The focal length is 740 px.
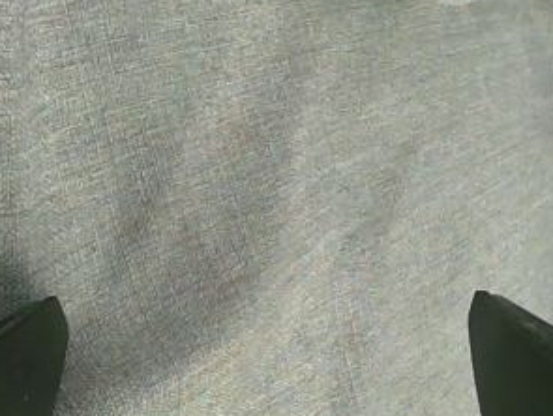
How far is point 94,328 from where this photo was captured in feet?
0.531

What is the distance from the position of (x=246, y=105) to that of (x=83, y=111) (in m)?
0.051

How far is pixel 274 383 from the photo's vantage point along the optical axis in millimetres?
209

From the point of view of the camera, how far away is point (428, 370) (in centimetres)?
27.6

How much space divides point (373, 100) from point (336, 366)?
0.286ft

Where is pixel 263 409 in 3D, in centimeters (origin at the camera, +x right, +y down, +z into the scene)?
(-0.4, 5.7, 20.5)

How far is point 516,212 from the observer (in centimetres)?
33.3

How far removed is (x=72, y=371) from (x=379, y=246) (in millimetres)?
122

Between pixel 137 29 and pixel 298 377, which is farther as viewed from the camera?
pixel 298 377

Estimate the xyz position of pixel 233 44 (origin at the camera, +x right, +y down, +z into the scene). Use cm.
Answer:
(-1.1, -4.3, 19.3)

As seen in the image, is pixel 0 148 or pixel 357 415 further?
pixel 357 415

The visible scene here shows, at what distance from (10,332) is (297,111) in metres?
0.114

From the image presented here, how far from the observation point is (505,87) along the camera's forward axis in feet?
1.051

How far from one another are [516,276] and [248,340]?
0.180 m

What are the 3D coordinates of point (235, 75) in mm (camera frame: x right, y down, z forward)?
(-11, -35, 193)

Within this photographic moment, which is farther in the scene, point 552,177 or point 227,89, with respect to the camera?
point 552,177

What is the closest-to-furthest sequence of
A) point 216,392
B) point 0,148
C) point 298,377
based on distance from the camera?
point 0,148, point 216,392, point 298,377

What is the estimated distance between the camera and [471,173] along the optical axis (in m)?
0.298

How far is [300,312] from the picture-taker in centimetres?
21.7

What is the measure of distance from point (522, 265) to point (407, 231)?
4.17 inches

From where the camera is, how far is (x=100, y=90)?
0.162 meters

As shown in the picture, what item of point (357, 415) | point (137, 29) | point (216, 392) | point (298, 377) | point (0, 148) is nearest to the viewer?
point (0, 148)

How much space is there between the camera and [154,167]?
17.4cm
